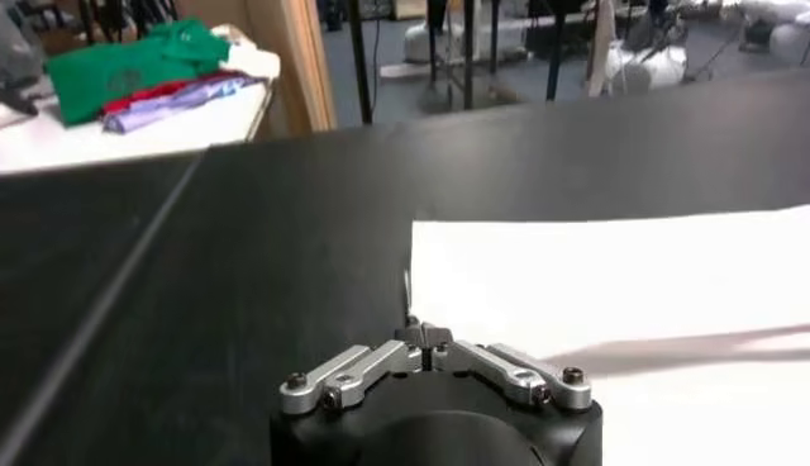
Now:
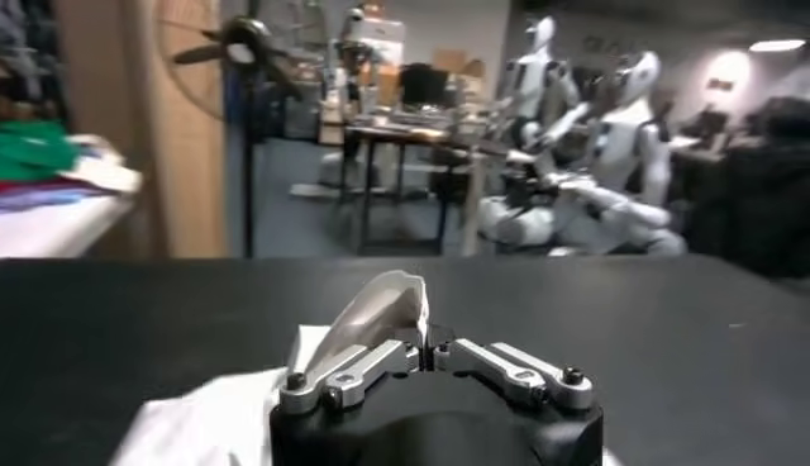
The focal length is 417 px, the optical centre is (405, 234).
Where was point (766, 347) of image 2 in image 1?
out of view
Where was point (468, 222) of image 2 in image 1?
[595, 72]
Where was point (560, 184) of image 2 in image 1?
[719, 1]
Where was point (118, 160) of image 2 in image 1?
[254, 46]
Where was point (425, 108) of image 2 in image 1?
out of view
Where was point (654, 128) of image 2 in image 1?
out of view
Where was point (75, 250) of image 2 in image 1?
[254, 135]
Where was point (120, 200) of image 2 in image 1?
[267, 87]
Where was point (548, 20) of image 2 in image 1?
out of view
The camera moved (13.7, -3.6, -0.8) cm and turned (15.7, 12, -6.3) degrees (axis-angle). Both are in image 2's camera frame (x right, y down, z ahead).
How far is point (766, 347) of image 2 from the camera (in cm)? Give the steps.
In image 1: out of view, so can't triangulate
Estimated depth ≈ 52.3 cm
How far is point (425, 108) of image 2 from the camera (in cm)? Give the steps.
In image 1: out of view, so can't triangulate
Estimated depth ≈ 396.4 cm
